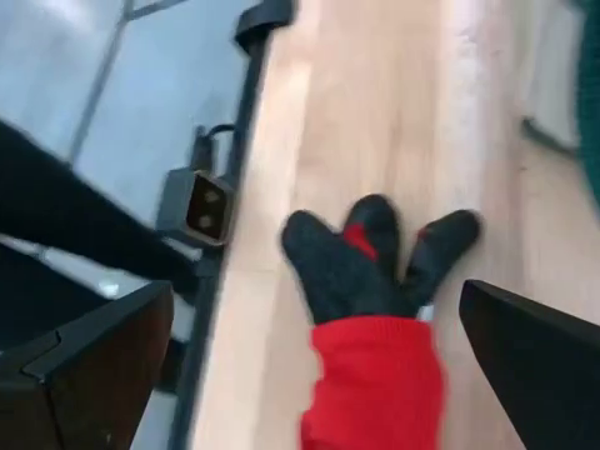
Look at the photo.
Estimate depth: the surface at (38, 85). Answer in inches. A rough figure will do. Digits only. 94
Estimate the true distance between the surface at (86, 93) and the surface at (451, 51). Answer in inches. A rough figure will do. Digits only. 92
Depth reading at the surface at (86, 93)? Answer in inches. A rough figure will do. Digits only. 84
